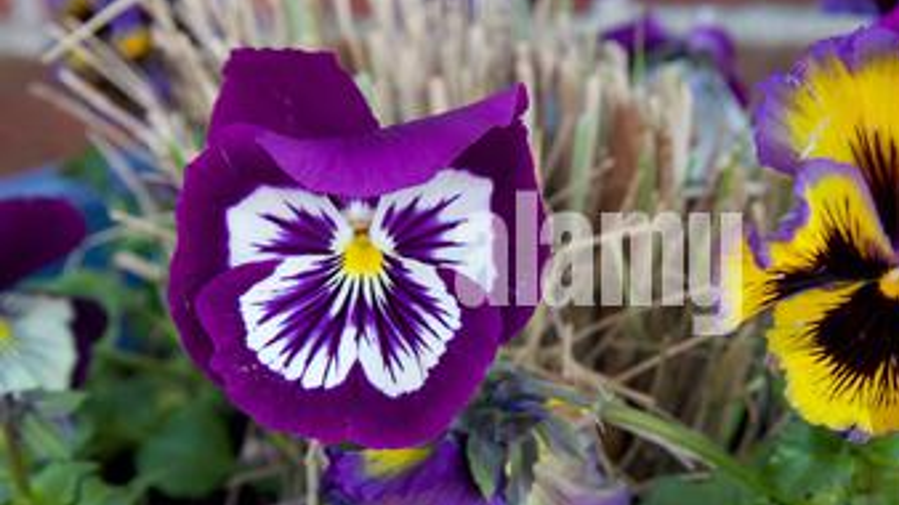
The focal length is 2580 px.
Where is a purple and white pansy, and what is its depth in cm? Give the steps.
Location: (352, 251)
Opposite edges: (243, 51), (448, 423)
Size in the image = sqrt((448 - 243)^2 + (423 - 51)^2) = 425 px
Real size: about 6.7 cm
Distance from the camera = focal length * real size / size in the image = 2580 * 6.7 / 425 = 40.7 cm
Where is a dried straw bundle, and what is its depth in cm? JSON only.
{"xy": [432, 73], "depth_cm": 56.2}
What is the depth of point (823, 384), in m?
0.400
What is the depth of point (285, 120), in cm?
40.6
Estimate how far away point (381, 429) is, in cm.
39.9
